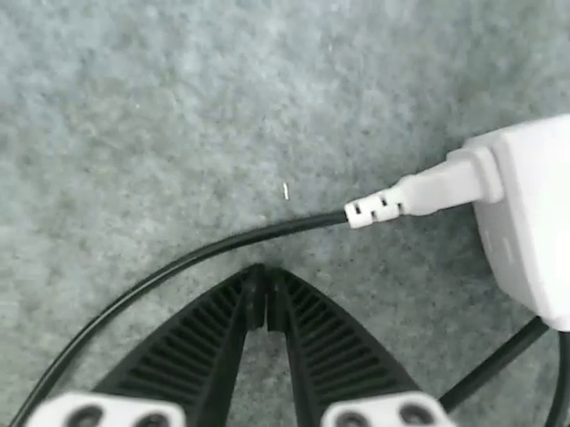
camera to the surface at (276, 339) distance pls Roughly 121 millimetres from the viewpoint.
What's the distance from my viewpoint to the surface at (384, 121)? 115 millimetres, roughly.
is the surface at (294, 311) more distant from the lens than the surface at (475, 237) No.
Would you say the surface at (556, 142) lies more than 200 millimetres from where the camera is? No.
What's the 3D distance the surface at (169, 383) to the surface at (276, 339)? Roughly 44 millimetres in a straight line.
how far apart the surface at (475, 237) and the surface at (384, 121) My estimate is 46 millimetres.
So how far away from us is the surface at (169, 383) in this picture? Depth: 83 millimetres.
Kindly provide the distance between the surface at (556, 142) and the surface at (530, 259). It comes to 28 millimetres.
